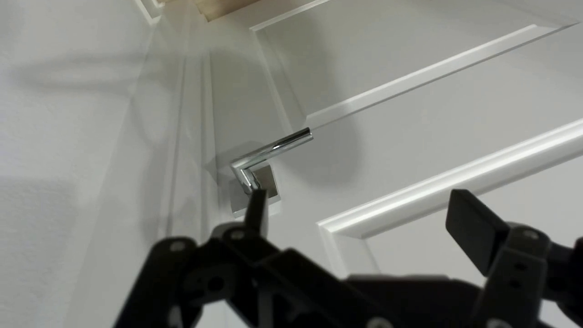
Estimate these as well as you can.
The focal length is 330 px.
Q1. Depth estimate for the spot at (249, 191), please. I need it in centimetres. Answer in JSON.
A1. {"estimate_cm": 45.1}

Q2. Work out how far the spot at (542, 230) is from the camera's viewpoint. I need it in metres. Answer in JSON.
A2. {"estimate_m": 0.427}

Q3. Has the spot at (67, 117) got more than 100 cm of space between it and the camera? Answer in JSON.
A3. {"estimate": false}

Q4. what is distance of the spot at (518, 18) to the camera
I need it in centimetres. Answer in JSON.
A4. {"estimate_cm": 63.4}

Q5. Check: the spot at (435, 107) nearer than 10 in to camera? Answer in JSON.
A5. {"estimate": false}

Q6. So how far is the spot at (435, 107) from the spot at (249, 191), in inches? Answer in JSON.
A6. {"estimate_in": 14.3}

